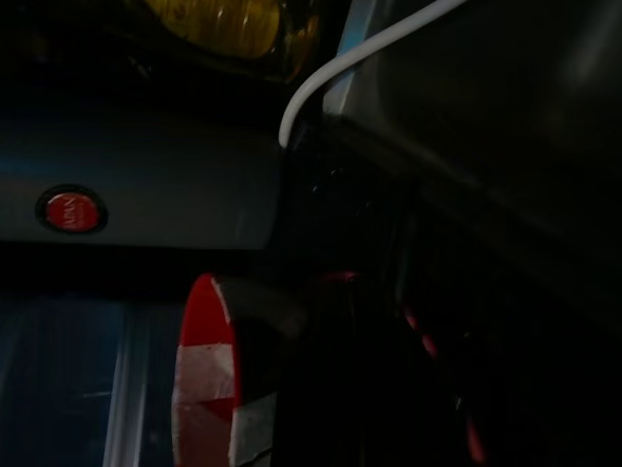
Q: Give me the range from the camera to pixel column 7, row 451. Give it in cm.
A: 31.2
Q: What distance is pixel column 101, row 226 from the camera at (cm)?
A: 31.4
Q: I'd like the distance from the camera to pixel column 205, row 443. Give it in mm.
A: 189
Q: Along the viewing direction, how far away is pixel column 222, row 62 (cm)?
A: 35.6
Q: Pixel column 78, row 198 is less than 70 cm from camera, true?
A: Yes.
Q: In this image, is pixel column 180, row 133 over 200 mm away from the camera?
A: Yes.
